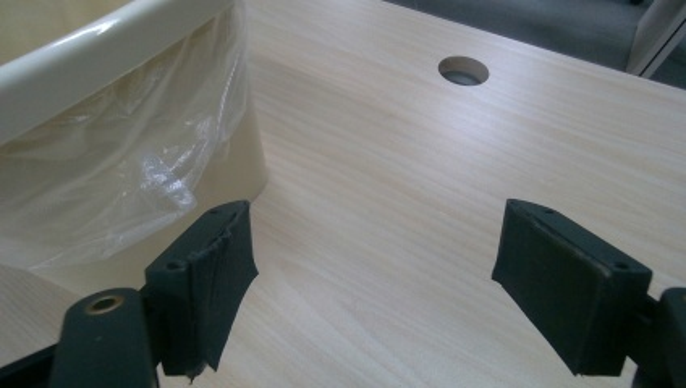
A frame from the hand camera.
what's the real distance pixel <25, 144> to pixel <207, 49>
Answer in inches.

About 3.0in apart.

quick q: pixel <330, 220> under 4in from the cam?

no

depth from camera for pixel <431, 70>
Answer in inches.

It's about 13.6in away.

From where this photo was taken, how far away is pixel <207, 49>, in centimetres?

15.3cm from the camera.

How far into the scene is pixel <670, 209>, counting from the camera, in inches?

Looks like 10.0in.

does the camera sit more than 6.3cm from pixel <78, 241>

yes

